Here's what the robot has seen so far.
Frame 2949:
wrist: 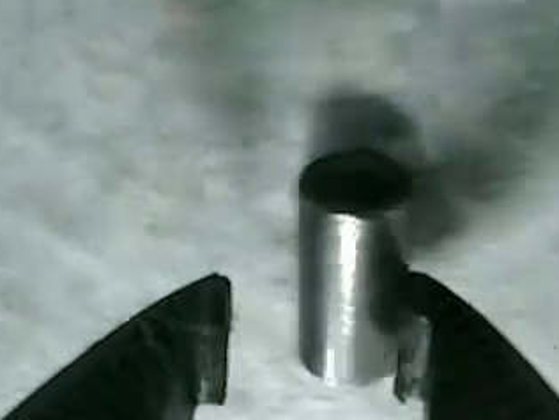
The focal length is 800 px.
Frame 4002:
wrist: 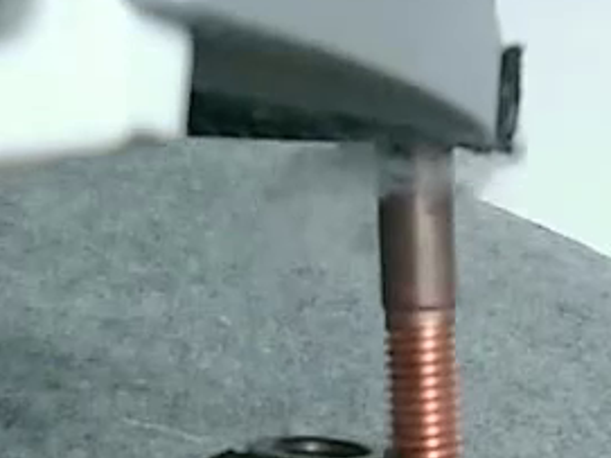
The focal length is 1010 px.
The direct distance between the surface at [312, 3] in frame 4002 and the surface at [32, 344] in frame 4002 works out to 28.1 centimeters.
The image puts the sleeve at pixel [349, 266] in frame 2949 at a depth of 12.0 centimeters.
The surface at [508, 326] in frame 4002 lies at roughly 40.1 centimeters from the camera.
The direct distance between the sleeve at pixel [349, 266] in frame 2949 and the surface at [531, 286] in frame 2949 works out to 4.0 centimeters.
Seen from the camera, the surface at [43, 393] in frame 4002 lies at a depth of 31.3 centimeters.
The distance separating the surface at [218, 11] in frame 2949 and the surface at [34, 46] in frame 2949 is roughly 3.5 centimeters.
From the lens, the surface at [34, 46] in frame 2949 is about 14.0 centimeters away.
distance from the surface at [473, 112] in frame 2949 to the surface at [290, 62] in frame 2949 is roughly 3.1 centimeters
